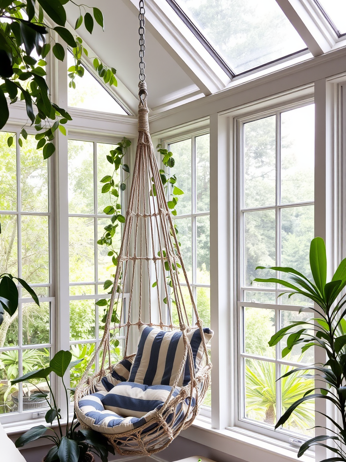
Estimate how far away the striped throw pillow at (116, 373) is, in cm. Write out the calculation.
Edges: (96, 391), (129, 359)
Actual span ≈ 28.8 cm
Span in the image = √((129 − 96)² + (391 − 359)²) = 46 px
Focal length ≈ 510 px
Distance = focal length × actual span / span in the image = 510 × 28.8 / 46 = 319.3 cm
